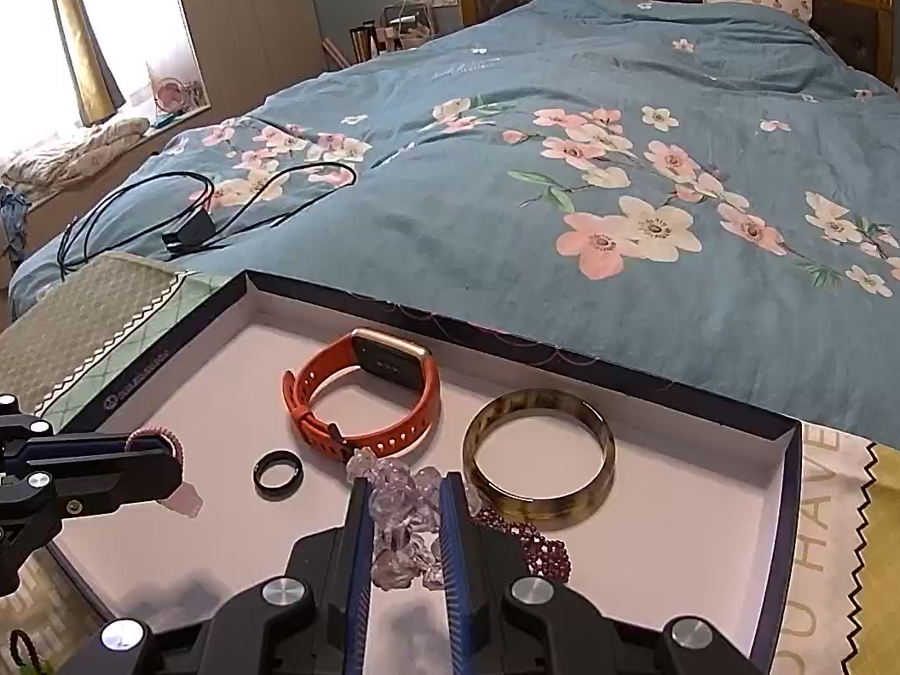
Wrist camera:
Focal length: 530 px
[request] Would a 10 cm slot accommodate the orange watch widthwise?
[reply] yes
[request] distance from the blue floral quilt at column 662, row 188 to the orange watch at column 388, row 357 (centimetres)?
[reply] 42.1
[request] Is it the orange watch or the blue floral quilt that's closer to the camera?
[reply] orange watch
